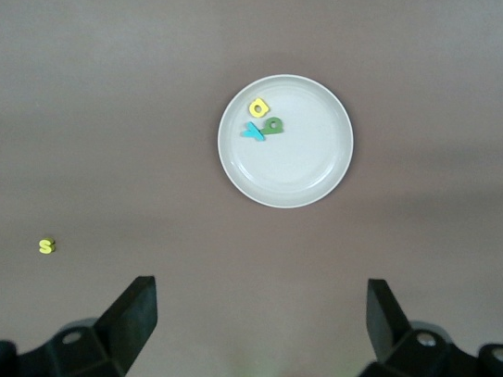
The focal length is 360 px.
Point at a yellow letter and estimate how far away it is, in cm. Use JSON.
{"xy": [257, 106], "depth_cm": 53.2}
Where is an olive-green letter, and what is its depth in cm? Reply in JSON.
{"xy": [273, 125], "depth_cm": 53.9}
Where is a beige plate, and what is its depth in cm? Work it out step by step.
Location: (296, 168)
Endpoints: (237, 93), (333, 189)
Size in pixels = √((333 - 237)² + (189 - 93)²) = 136 px
Physical size ≈ 20.0 cm
Distance = focal length × physical size / size in pixels = 360 × 20.0 / 136 = 52.9 cm
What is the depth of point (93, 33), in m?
0.521
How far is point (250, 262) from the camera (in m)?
0.594
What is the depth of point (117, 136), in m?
0.553
